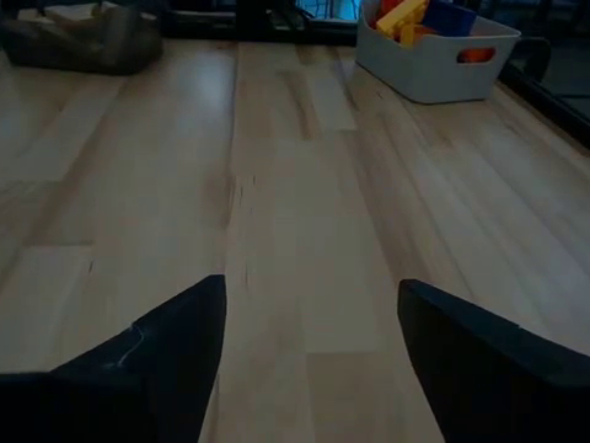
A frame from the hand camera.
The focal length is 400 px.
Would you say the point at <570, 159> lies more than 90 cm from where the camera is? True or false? False.
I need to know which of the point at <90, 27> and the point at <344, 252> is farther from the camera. The point at <90, 27>.
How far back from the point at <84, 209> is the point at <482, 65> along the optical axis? Approx. 19.7 cm.
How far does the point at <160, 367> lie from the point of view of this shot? Approx. 6.1 cm.
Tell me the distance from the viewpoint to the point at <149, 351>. Approx. 6.3 cm.
